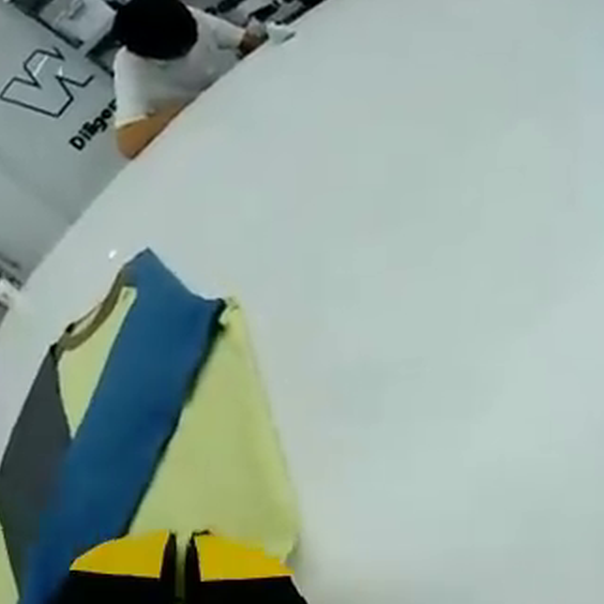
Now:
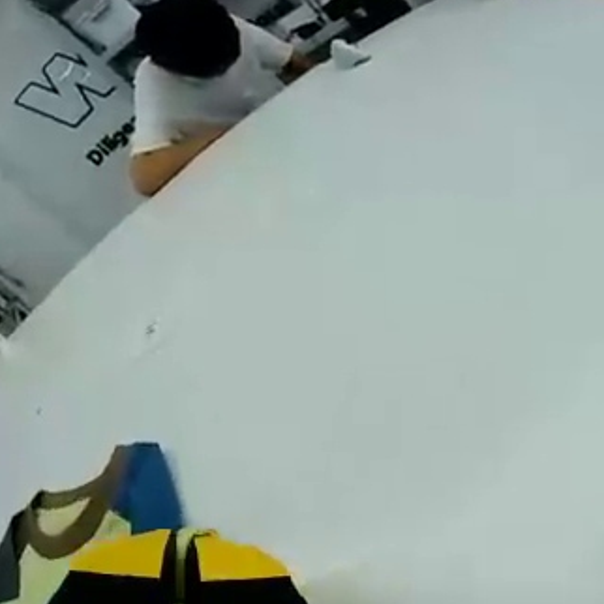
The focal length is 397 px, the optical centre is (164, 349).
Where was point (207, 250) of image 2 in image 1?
[176, 170]
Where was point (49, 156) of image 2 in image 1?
[35, 145]
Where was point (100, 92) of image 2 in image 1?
[79, 83]
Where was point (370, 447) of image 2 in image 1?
[255, 200]
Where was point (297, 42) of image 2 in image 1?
[253, 24]
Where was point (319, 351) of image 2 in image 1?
[235, 182]
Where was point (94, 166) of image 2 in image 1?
[77, 150]
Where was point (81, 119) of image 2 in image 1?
[62, 108]
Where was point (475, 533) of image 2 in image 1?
[301, 202]
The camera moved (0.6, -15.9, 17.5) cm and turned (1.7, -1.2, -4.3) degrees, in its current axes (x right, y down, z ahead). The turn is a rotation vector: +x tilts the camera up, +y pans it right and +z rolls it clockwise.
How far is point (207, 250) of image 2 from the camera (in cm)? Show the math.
In image 1: (176, 170)
Lens distortion: too large to triangulate
Depth ~ 43.0 cm
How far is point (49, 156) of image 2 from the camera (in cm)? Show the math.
In image 1: (35, 145)
Lens distortion: too large to triangulate
Depth ~ 230.2 cm
